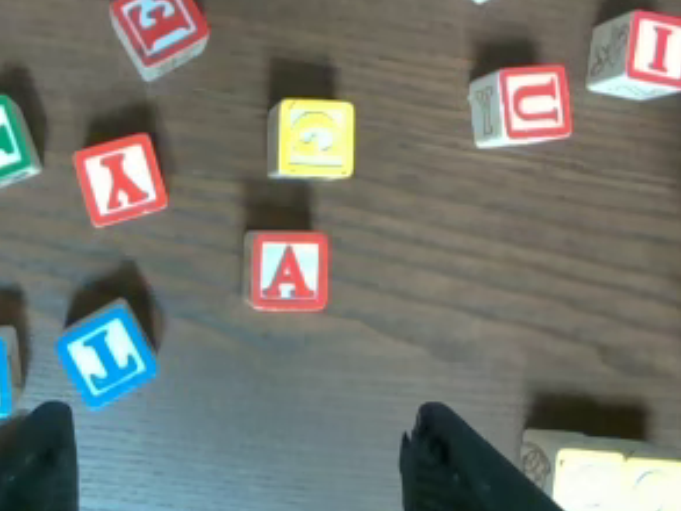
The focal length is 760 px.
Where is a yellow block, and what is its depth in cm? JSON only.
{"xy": [314, 121], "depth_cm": 30.1}
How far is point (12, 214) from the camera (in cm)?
31.5
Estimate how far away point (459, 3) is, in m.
0.343
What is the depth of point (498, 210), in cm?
34.0
